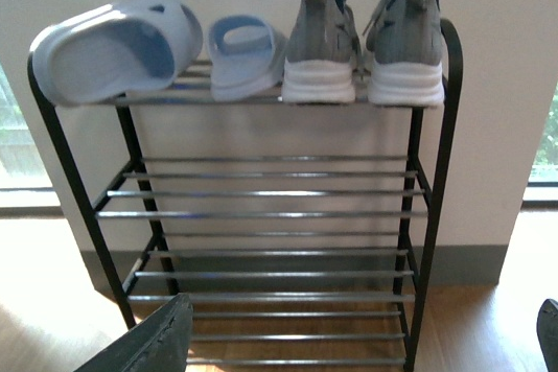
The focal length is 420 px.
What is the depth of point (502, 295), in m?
0.96
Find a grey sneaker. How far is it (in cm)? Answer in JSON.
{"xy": [323, 46], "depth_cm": 47.2}
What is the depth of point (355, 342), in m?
0.83
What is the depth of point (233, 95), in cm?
50.7
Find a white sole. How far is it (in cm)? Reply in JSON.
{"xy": [314, 80], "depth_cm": 49.3}
